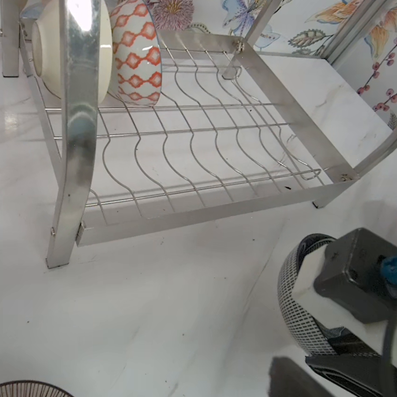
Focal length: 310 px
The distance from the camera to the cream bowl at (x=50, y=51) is 286 mm.
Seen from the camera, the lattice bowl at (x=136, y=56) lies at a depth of 327 mm.
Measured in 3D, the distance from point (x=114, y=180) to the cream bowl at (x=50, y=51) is 146 mm.
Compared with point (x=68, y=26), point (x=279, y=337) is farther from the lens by 205 mm.
